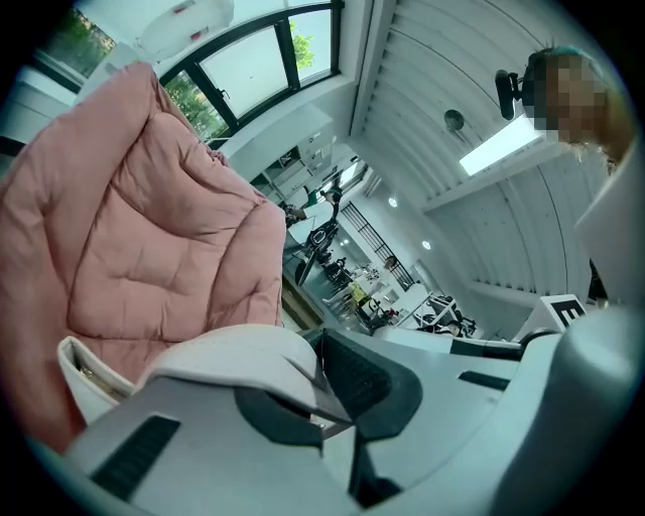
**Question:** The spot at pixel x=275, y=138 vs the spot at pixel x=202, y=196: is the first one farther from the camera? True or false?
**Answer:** true

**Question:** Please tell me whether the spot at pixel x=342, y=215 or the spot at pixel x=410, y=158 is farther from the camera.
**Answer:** spot at pixel x=342, y=215

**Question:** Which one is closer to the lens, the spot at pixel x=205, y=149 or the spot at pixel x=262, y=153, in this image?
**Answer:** spot at pixel x=205, y=149

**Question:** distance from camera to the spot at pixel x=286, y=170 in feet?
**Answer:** 5.2

